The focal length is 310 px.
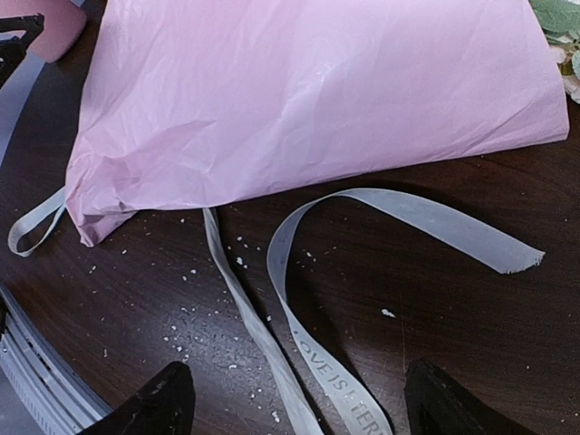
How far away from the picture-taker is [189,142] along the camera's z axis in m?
0.15

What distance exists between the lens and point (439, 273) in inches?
6.55

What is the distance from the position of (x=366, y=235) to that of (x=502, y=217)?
0.09m

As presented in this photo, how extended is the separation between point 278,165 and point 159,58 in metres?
0.11

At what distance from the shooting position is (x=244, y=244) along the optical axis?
21.0 centimetres

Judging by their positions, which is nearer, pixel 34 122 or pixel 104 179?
pixel 104 179

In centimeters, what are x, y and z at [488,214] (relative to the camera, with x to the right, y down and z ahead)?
(11.9, -0.1, 16.3)

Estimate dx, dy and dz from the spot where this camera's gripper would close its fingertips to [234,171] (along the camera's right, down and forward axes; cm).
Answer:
(-2.8, -7.4, 4.3)

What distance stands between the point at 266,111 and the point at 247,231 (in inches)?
4.19

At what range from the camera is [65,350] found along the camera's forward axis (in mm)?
254

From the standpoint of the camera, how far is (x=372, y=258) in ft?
0.59

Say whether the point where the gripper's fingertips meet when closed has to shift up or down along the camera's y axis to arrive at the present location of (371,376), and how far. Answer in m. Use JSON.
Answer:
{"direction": "down", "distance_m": 0.043}

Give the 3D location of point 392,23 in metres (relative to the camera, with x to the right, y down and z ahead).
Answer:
(0.036, -0.070, 0.093)

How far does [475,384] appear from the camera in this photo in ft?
0.47

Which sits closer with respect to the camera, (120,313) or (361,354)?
(361,354)

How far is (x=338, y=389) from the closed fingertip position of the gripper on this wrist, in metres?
0.10

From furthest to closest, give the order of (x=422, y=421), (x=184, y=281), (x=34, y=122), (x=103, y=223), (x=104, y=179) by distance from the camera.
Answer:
(x=34, y=122) > (x=103, y=223) > (x=184, y=281) > (x=104, y=179) > (x=422, y=421)

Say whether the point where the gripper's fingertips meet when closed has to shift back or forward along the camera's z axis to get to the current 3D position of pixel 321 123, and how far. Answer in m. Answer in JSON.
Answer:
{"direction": "forward", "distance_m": 0.024}

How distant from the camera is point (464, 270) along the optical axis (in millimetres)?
162

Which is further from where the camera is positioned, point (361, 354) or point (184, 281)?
point (184, 281)

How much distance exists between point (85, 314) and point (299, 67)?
300 millimetres

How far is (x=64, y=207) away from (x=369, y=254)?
0.34 m

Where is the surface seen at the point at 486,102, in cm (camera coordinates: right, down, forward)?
(8.3, -4.8, 10.8)

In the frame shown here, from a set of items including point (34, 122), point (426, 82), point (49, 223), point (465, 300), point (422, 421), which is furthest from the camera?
point (34, 122)

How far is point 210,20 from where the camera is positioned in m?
0.13

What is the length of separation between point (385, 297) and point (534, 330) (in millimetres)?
100

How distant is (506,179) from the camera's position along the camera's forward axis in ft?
0.53
